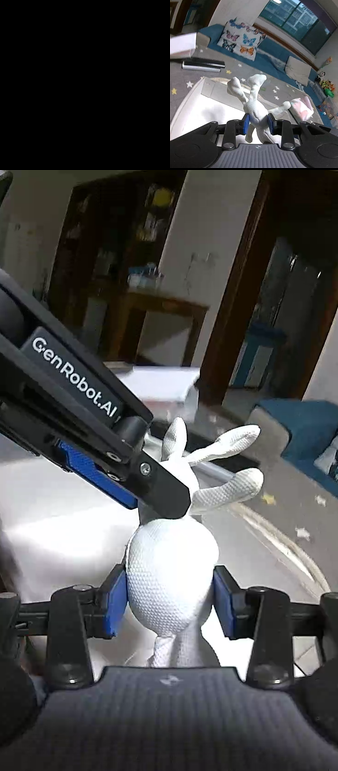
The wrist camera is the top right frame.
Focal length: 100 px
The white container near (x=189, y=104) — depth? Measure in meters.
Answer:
0.20 meters or so.
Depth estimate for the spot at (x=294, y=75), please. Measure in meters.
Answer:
Depth: 1.89 meters.
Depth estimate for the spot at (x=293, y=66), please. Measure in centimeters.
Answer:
189 centimeters from the camera.
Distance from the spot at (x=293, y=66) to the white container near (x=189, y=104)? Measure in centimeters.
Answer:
About 197 centimeters apart.
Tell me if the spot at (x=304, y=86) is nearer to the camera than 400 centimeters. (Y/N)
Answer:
Y
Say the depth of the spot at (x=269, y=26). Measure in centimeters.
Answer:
Its depth is about 208 centimeters.
